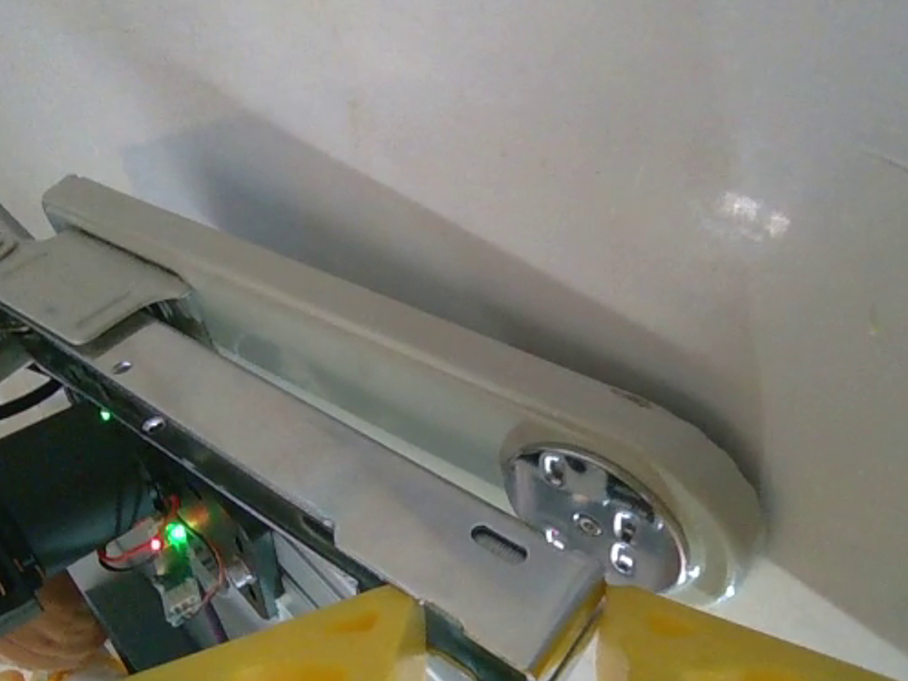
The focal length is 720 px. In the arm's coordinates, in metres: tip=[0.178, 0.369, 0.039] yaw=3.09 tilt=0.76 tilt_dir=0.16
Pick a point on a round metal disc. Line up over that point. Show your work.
Round metal disc: at (591, 517)
Where the gripper would land: (514, 617)
Gap right in the picture ≈ -0.003 m
Gap up in the picture ≈ 0.001 m
Picture right, in the arm's axes = (cos(yaw), sin(yaw)) = (cos(3.09), sin(3.09)) = (-0.999, 0.052)
Picture up, in the arm's axes = (-sin(yaw), cos(yaw)) = (-0.052, -0.999)
Move = gap right × picture right + gap up × picture up = -0.003 × (-0.999, 0.052) + 0.001 × (-0.052, -0.999) = (0.003, -0.001) m
Target = tip + move = (0.178, 0.369) + (0.003, -0.001) = (0.181, 0.368) m
Distance to move = √(0.003² + (-0.001)²) = 0.003 m
Lined up to begin with (within 0.02 m)? 0.003 < 0.02, so yes
